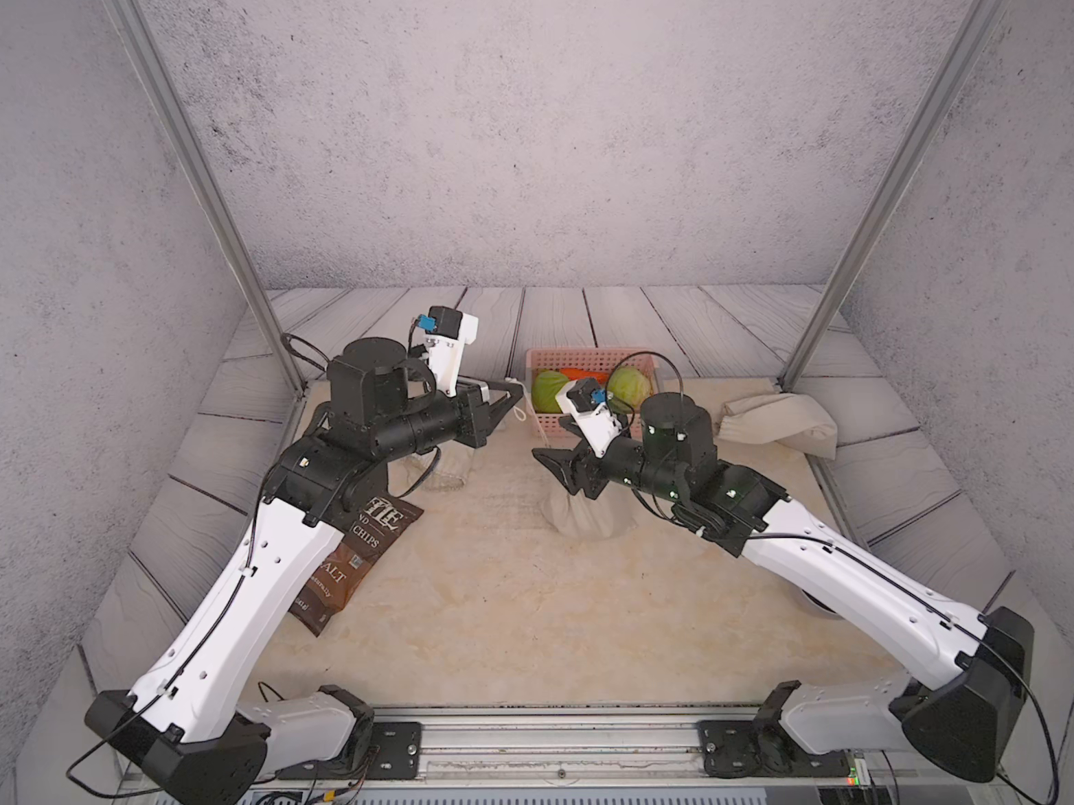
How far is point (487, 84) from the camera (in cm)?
80.8
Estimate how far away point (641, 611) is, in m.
0.88
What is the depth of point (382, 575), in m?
0.93
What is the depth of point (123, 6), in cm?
70.9
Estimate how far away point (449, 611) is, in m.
0.89
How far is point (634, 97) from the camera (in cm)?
81.9
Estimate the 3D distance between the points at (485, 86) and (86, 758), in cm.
91.9
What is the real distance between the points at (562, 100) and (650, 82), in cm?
13.7
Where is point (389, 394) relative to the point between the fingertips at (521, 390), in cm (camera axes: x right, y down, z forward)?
-12.1, 1.1, -15.1
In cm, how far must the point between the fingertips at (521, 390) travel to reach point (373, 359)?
20.8
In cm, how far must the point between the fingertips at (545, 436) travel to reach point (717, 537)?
26.4
